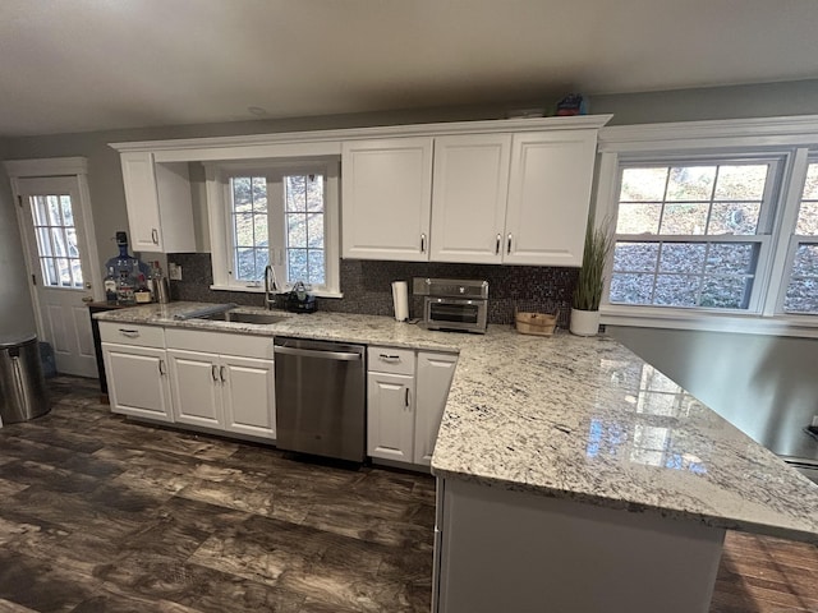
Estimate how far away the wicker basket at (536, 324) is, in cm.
227.4
